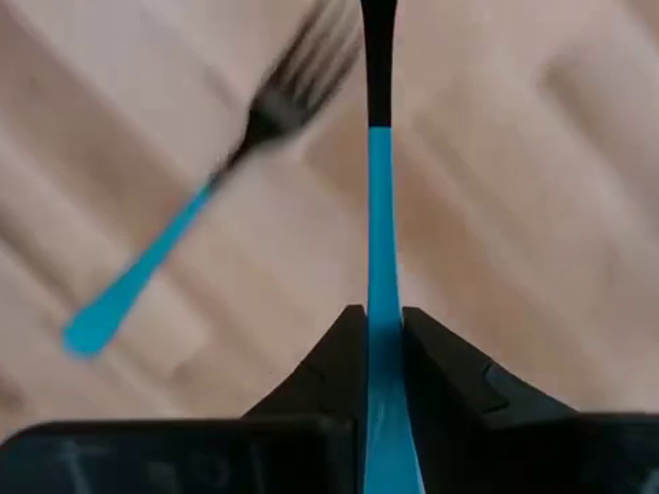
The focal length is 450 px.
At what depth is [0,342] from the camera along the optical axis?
0.755ft

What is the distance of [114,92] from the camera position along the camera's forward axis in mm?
198

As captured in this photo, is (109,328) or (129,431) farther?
(109,328)

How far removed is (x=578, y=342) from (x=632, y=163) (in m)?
0.08

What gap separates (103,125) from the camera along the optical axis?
20.2 cm

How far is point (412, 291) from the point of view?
20.5 centimetres

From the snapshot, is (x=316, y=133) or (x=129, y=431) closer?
(x=129, y=431)

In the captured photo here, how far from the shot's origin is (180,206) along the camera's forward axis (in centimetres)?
20.6

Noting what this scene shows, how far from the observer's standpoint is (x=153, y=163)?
0.20 metres

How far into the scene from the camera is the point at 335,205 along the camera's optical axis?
0.20 m

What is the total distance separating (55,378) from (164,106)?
15.0 centimetres

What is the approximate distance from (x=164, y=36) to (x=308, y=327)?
14.3 centimetres

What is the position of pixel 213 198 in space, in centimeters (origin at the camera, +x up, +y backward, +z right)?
(2.2, -20.4, -5.2)

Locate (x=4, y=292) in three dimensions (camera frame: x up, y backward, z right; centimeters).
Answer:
(-2.3, -22.4, -16.1)

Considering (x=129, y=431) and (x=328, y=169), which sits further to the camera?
(x=328, y=169)

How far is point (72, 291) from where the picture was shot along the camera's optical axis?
22.1cm

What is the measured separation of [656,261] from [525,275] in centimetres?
5.8
